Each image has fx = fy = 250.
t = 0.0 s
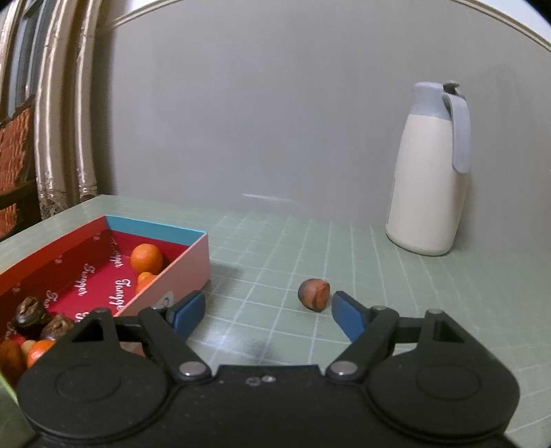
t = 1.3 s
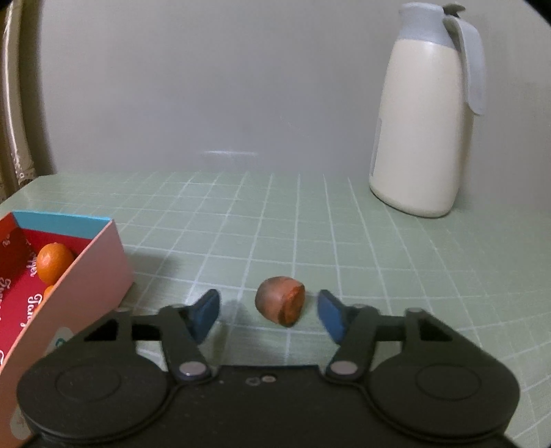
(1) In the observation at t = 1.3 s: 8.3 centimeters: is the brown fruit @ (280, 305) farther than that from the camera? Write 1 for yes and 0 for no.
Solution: 1
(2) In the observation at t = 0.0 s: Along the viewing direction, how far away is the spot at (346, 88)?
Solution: The camera sees the spot at (346, 88) at a depth of 40.6 centimeters.
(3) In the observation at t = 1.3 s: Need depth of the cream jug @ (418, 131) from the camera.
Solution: The distance between the lens and the cream jug @ (418, 131) is 22.5 centimeters.
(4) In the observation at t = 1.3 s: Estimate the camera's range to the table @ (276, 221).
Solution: The camera is separated from the table @ (276, 221) by 26.4 centimeters.
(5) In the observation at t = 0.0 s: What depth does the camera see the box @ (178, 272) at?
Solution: The estimated depth of the box @ (178, 272) from the camera is 21.2 centimeters.
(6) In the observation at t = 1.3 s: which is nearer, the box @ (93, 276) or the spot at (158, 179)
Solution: Of the box @ (93, 276) and the spot at (158, 179), the camera is closer to the box @ (93, 276).
